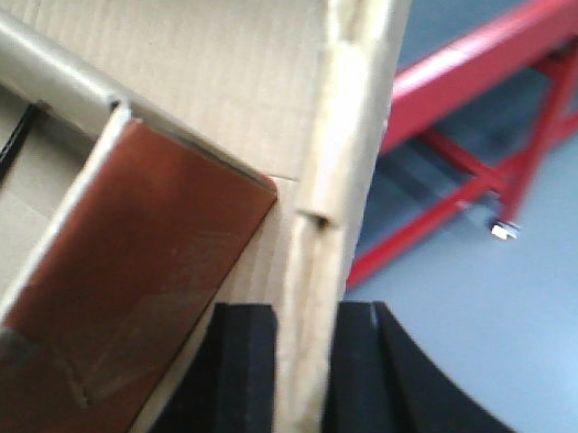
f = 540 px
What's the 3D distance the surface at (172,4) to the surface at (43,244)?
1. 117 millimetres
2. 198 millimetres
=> 2
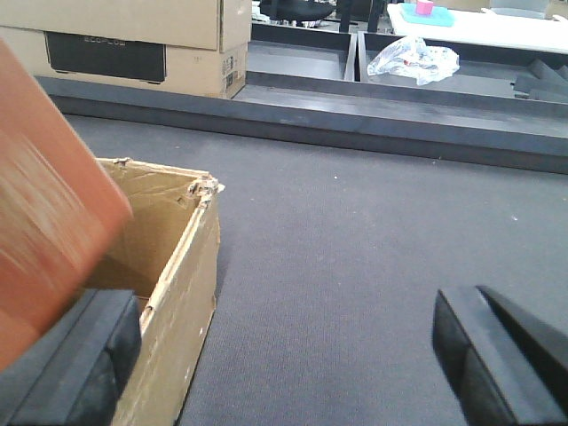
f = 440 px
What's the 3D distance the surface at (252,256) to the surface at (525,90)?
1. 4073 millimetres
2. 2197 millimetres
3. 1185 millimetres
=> 3
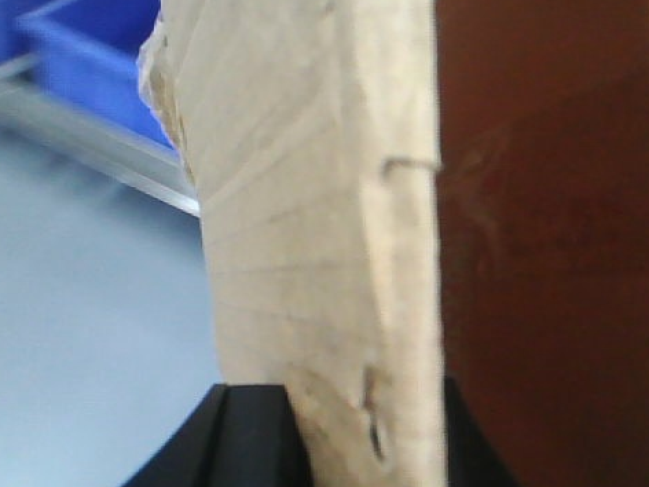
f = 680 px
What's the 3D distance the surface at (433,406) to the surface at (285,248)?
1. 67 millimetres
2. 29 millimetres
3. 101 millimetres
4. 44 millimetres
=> 4
